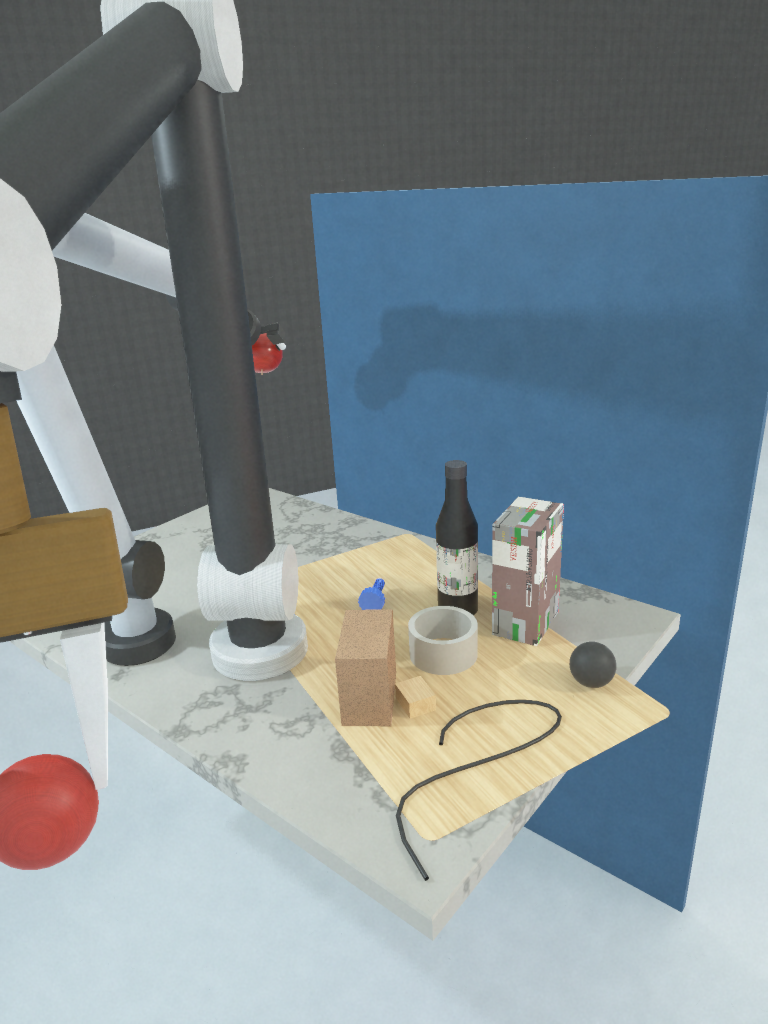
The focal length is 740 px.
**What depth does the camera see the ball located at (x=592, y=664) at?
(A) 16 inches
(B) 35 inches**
B

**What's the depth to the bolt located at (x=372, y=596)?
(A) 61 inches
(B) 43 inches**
B

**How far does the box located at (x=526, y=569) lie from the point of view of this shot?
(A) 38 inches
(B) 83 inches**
A

